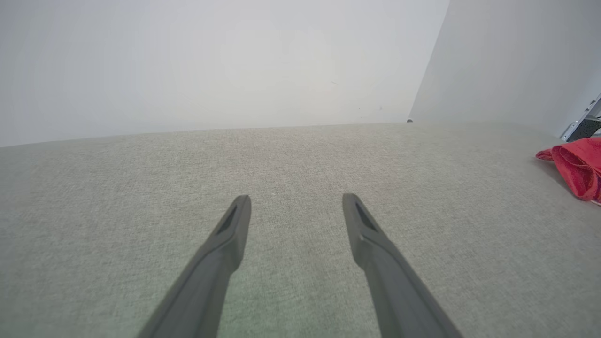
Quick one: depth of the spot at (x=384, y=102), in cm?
About 63.2 centimetres

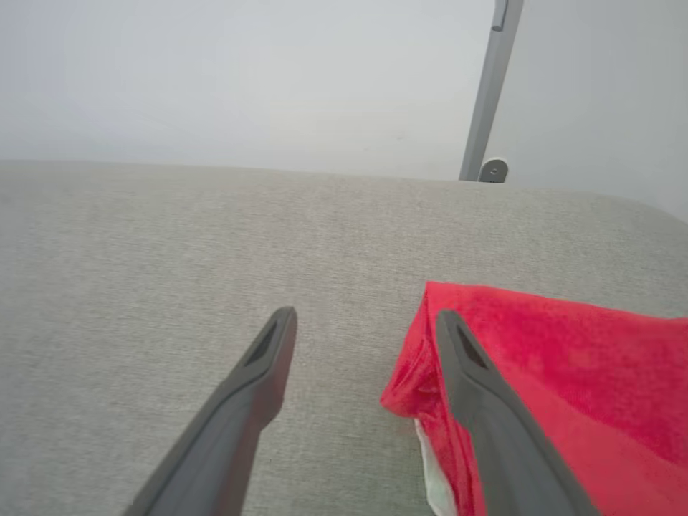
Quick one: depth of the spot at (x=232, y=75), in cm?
About 50.6 centimetres

